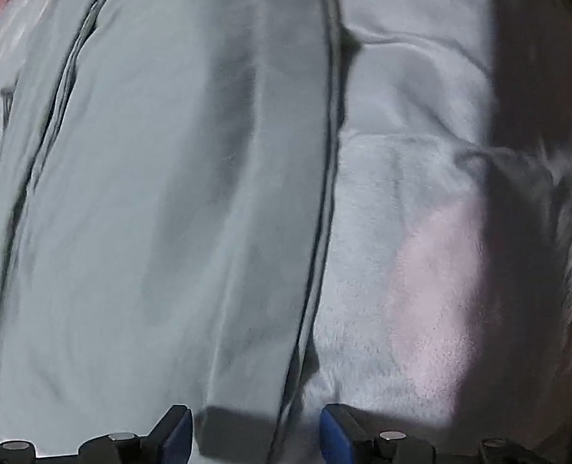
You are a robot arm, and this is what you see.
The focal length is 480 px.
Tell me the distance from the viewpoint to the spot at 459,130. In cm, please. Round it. 14 cm.
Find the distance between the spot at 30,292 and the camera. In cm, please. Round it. 30 cm.
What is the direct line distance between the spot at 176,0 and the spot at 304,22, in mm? 126 mm.
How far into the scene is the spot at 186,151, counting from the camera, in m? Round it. 0.20 m.
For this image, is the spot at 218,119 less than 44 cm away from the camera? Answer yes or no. Yes.
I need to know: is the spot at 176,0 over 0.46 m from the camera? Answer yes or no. No.
